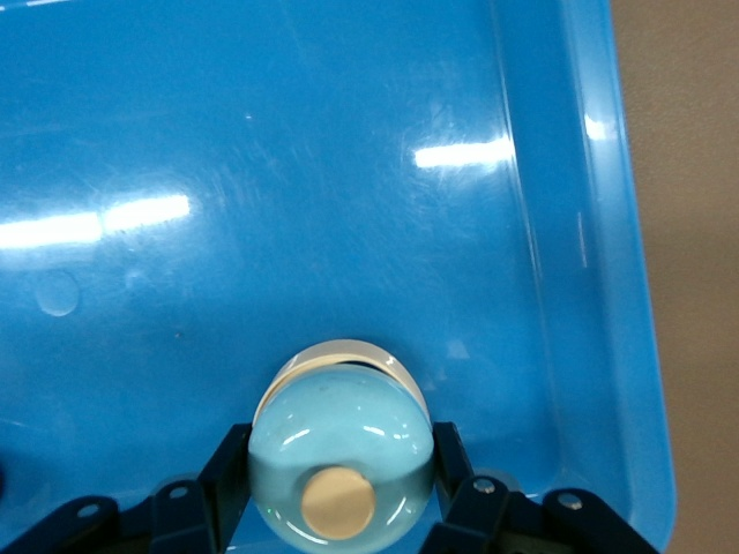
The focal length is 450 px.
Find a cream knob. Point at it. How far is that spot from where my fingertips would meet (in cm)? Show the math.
Where the fingertips would meet: pixel (342, 441), depth ≈ 16.4 cm
Cream knob: pixel (338, 504), depth ≈ 11.5 cm
Ahead = object depth − fingertip depth = 11.5 − 16.4 = -4.9 cm
Right of the fingertips ≈ 0.2 cm
Down from the fingertips ≈ -0.1 cm
Total distance = √(ahead² + right² + down²) = √((-4.9)² + 0.2² + (-0.1)²) = 4.9 cm
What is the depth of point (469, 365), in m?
0.165
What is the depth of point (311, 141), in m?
0.158
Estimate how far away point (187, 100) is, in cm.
15.7
